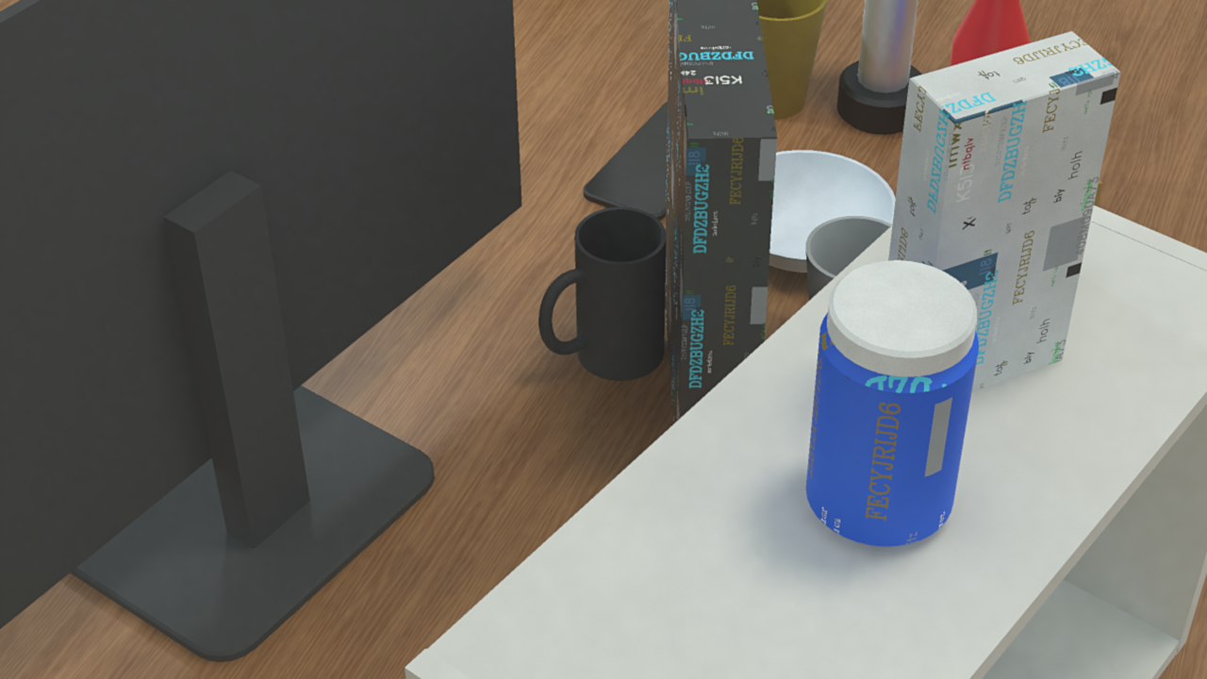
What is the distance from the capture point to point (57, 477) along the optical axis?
1148 millimetres

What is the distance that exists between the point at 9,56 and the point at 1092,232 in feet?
1.93

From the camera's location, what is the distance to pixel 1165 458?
1.16 metres

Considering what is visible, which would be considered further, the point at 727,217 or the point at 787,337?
the point at 727,217

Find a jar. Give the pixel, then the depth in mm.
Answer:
[891, 402], 846 mm

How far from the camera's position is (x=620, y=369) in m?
1.43

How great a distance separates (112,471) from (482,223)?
35.6 cm

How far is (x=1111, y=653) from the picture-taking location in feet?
4.02

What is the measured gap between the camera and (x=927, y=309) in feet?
2.79

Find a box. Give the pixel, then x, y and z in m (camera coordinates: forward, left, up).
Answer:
(1007, 190), at (0.906, -0.188, 0.069)

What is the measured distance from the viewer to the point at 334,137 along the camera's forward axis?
1.24 meters

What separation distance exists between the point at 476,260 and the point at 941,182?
69.7 cm

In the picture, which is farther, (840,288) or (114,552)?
(114,552)

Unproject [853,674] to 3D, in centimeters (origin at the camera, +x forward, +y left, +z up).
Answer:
(85.9, -11.0, -14.8)

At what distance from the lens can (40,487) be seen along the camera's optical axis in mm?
1138

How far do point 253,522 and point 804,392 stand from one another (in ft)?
1.49

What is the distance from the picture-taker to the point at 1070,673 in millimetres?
1213

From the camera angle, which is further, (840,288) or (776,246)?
(776,246)

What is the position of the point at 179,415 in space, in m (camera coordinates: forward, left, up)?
(1.220, 0.265, -0.047)
